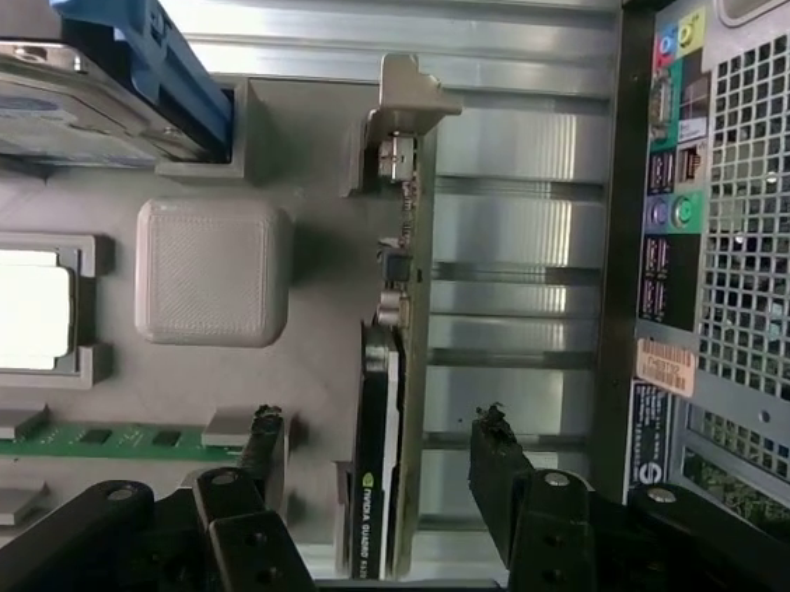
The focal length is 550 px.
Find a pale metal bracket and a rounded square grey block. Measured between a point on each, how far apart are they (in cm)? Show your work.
Pale metal bracket: at (409, 104), depth ≈ 12.5 cm
Rounded square grey block: at (212, 272), depth ≈ 10.6 cm
Difference in the image plane ≈ 5.5 cm
Depth difference = 12.5 − 10.6 = 1.9 cm
Straight-line distance = √(difference in the image plane² + depth difference²) = √(5.5² + 1.9²) = 5.8 cm
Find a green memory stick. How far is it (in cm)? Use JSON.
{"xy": [90, 440], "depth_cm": 22.9}
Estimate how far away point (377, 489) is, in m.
0.176
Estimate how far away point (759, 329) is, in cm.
17.6
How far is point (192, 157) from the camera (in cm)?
20.2
